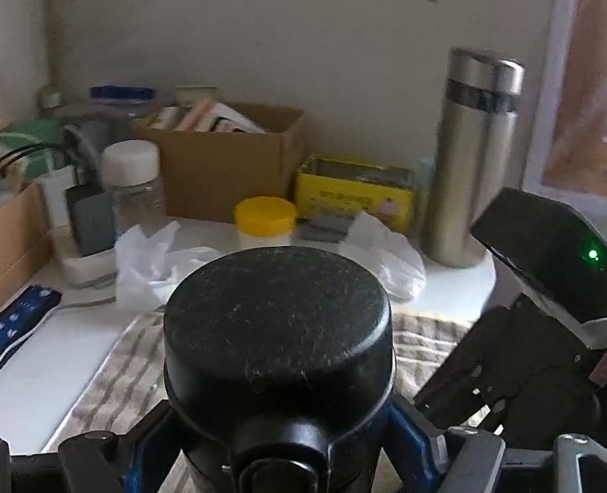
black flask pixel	(279, 350)
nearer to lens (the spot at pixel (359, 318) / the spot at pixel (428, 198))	the spot at pixel (359, 318)
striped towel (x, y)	(112, 377)
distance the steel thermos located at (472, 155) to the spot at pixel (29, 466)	49.9 cm
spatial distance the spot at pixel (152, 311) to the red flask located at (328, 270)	red flask not found
